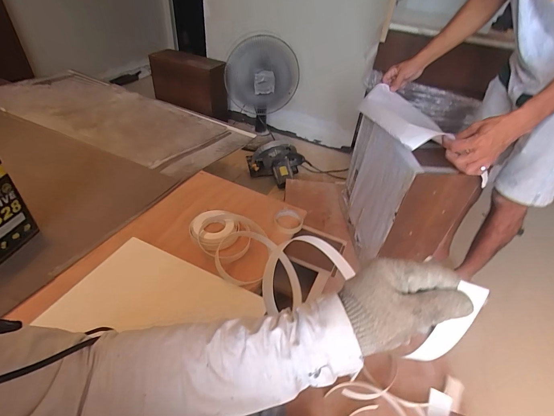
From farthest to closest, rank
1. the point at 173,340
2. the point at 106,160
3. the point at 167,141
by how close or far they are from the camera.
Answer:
the point at 167,141
the point at 106,160
the point at 173,340

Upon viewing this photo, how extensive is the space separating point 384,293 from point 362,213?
83.3cm

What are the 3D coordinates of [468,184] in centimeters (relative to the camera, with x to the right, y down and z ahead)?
(49.4, -5.9, 77.2)

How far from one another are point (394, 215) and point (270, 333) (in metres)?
0.67

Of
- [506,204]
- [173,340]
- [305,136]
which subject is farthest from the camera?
[305,136]

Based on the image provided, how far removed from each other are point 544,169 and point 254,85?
49.57 inches

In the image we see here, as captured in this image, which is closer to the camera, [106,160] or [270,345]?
[270,345]

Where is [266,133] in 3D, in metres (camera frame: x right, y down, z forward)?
(-0.067, -0.466, 1.875)

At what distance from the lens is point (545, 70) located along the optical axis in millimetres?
734

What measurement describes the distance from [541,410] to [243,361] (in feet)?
3.78

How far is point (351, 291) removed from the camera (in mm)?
266

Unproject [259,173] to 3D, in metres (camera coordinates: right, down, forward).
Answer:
(-0.098, -0.188, 1.642)

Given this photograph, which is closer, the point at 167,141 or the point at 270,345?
the point at 270,345

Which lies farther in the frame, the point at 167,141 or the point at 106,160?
the point at 167,141

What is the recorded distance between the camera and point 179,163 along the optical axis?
1.07 metres

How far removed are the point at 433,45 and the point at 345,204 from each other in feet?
2.02

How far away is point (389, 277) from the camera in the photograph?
0.842ft

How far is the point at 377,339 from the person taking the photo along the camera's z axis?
9.60 inches

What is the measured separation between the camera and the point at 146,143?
1.24 metres

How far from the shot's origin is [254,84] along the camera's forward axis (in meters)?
1.57

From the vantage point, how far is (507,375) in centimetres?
97.4

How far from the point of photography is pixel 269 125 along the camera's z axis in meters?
2.00

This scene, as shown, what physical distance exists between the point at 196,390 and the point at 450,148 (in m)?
0.65
